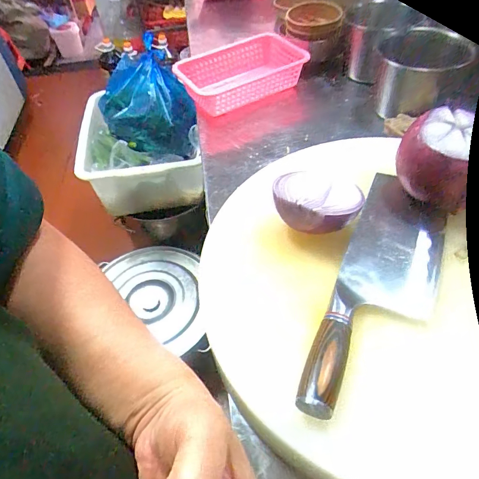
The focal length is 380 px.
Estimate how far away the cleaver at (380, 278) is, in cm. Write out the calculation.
Opposite edges: (396, 176), (309, 415)
True size ≈ 25.2 cm
Size in pixels = √((396 − 309)² + (415 − 176)²) = 254 px
Distance = focal length × true size / size in pixels = 380 × 25.2 / 254 = 37.7 cm
